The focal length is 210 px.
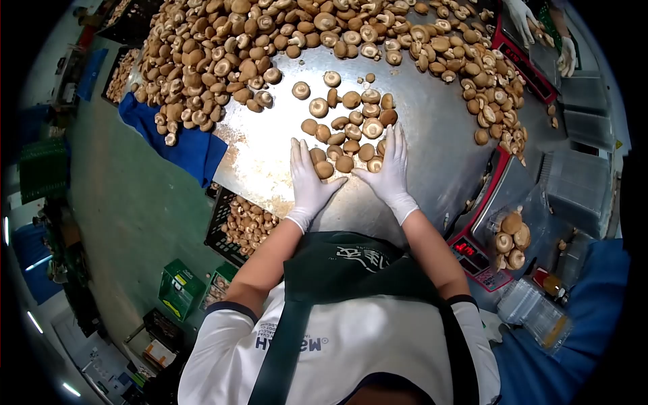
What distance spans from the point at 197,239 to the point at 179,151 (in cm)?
124.3

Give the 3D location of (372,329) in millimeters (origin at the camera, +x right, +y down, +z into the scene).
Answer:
(56, 139, 192)

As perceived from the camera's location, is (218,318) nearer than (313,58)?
Yes

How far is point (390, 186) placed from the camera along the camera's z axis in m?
0.404

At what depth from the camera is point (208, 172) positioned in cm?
50.9

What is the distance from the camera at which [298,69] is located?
0.428m

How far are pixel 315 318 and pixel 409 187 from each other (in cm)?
37.5

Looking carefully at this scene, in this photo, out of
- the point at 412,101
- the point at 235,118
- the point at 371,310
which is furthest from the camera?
the point at 235,118

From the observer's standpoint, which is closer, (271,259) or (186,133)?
(271,259)

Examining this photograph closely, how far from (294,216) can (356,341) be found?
29.1 centimetres

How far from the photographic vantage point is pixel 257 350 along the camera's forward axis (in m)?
0.165

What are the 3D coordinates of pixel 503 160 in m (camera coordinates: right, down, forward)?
(0.430, -0.101, 0.338)

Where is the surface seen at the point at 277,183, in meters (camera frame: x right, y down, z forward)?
(-0.104, -0.046, 0.495)

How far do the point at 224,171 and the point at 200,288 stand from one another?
1.583m

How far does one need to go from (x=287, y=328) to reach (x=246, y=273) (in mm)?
182

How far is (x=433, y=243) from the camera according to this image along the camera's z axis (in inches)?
13.78

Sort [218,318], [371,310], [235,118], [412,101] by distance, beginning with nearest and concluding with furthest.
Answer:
[371,310], [218,318], [412,101], [235,118]

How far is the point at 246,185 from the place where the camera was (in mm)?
506

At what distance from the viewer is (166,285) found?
61.74 inches

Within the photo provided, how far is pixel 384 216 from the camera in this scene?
1.574ft

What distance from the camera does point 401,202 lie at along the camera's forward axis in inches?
15.90

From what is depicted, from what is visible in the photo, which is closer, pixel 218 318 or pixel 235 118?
pixel 218 318

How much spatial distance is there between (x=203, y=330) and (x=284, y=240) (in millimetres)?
232
